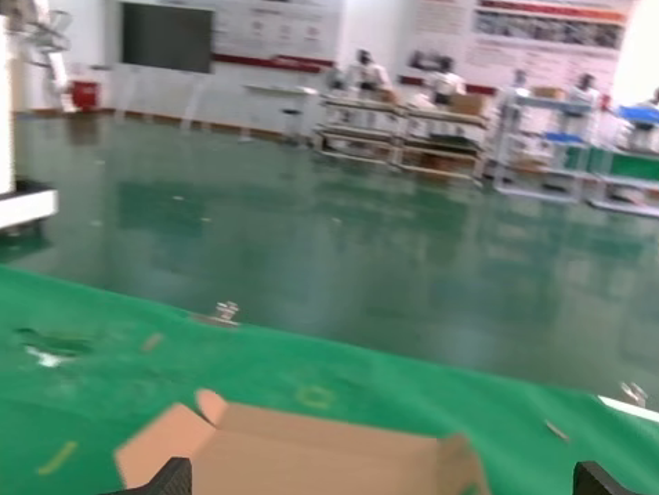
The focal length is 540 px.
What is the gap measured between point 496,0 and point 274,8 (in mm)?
2376

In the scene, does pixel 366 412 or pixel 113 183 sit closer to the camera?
pixel 366 412

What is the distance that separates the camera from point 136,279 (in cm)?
255.7

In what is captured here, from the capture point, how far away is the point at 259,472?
1.624 feet

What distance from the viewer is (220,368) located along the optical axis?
0.676 metres

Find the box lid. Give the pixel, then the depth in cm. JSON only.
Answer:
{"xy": [322, 474], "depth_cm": 50.1}

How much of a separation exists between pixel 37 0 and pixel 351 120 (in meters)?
3.636

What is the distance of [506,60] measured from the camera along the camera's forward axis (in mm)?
5541

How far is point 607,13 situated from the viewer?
5205mm

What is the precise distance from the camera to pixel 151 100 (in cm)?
635.8

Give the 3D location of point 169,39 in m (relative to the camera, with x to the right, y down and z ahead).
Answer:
(-1.766, -2.297, 6.003)

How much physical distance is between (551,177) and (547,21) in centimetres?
158.0

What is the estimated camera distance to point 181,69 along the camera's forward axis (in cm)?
606.7

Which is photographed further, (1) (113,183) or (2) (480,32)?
(2) (480,32)

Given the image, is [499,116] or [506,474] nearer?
[506,474]

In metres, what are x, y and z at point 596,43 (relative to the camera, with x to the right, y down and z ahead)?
(2.682, -2.051, 5.284)

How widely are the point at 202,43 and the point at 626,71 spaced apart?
14.562 ft

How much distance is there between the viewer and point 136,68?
6.317m
